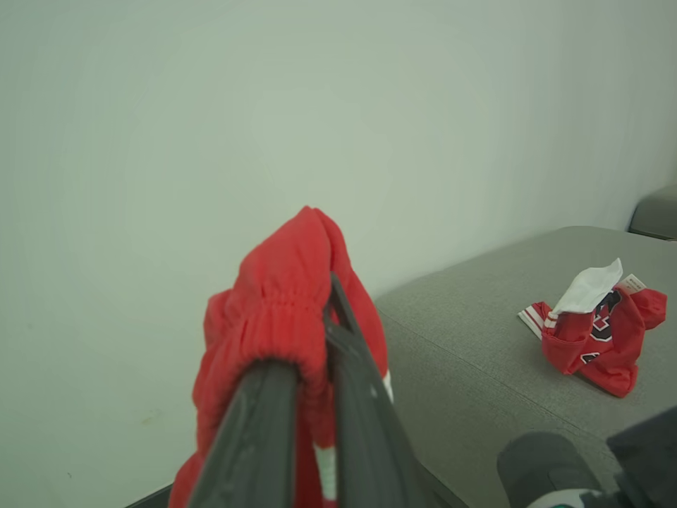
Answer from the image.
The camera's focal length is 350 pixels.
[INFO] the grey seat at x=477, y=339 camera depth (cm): 55
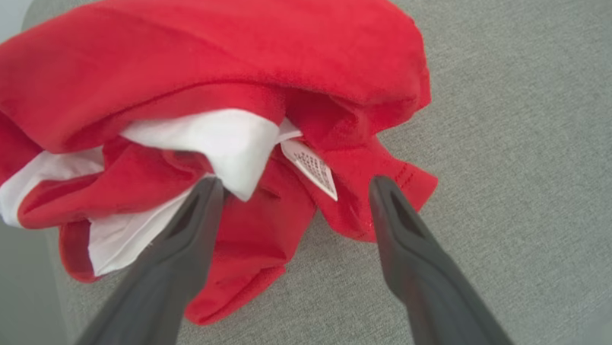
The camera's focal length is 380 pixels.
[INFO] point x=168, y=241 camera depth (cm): 9
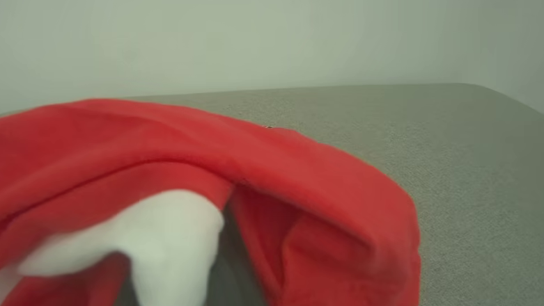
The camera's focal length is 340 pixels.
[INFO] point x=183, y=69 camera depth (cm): 43
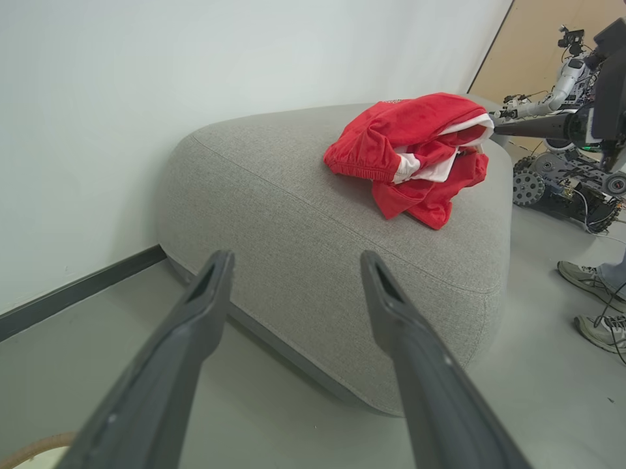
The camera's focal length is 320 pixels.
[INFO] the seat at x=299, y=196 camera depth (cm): 42
